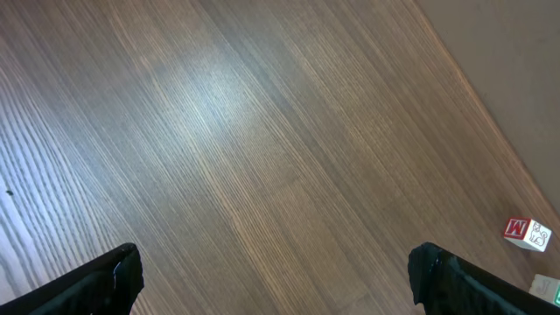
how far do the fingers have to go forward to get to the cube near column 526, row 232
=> 8.0 inches
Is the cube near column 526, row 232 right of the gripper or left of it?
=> right
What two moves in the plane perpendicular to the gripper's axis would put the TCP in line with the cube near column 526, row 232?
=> right by 12.0 inches and down by 6.4 inches
